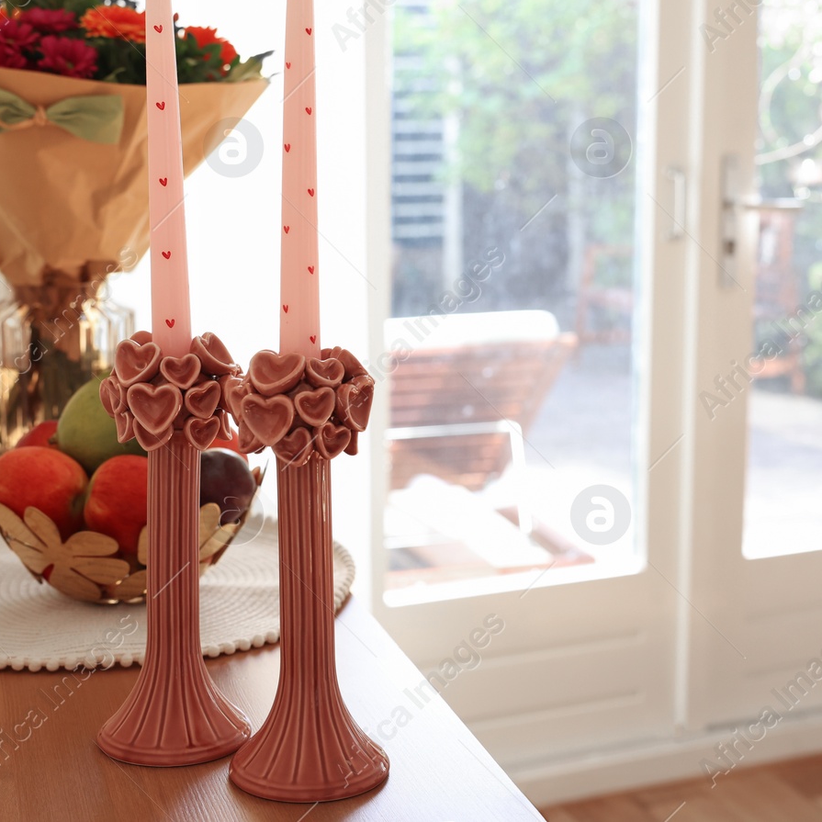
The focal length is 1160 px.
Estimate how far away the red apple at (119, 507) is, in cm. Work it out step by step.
Endpoints: (143, 457), (121, 551)
Actual size ≈ 5.9 cm
Size in pixels = sqrt((143 - 121)^2 + (551 - 457)^2) = 97 px
Distance from the camera = focal length * actual size / size in pixels = 1160 * 5.9 / 97 = 70.6 cm
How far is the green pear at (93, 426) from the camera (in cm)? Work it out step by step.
Endpoints: (93, 378), (138, 455)
Actual size ≈ 5.5 cm
Size in pixels = sqrt((138 - 93)^2 + (455 - 378)^2) = 89 px
Distance from the camera = focal length * actual size / size in pixels = 1160 * 5.5 / 89 = 71.7 cm
